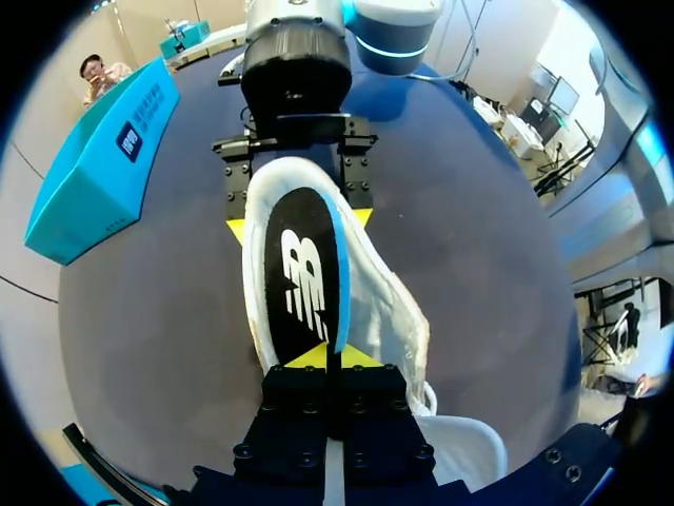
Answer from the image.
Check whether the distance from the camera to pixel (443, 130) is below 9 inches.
no

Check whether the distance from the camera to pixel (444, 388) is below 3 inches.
no

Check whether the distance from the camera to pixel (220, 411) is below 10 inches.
yes

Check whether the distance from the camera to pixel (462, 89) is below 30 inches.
no

